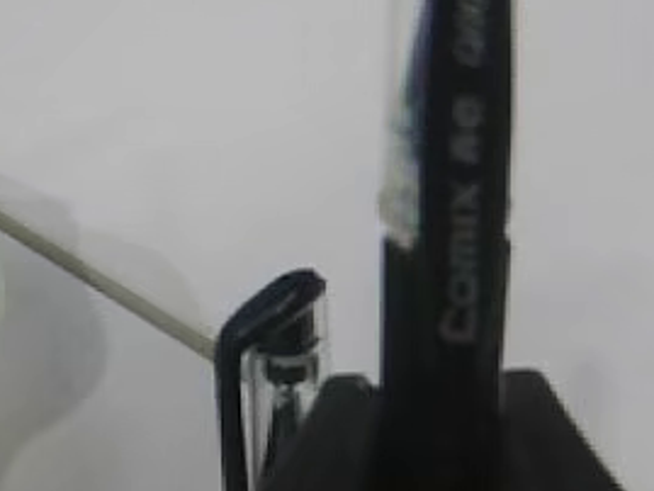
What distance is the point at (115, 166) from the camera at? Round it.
42cm.
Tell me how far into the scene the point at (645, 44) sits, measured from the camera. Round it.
45cm.
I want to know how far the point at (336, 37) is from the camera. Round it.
48cm.
